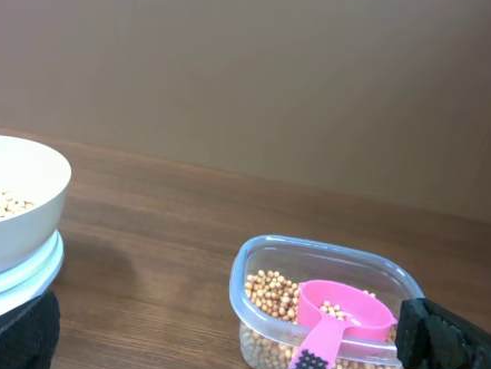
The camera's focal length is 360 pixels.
<question>Check whether the pink scoop sits less than 20 centimetres away from the jaw tips. Return a boolean.</question>
<answer>False</answer>
